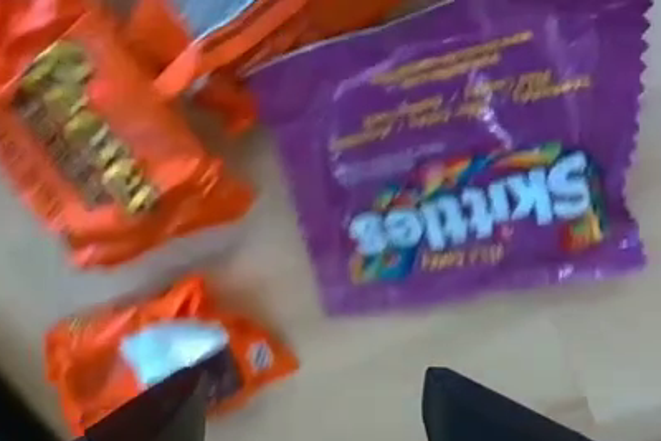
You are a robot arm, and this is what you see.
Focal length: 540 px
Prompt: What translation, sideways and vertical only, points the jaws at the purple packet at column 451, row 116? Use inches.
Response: right by 1.3 in, up by 2.1 in

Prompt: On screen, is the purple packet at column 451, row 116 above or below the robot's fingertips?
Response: above

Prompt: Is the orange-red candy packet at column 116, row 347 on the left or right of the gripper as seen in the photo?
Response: left

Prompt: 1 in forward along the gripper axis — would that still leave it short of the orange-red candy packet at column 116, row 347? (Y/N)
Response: Y

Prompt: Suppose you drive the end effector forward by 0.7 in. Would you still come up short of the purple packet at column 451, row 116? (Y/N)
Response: Y

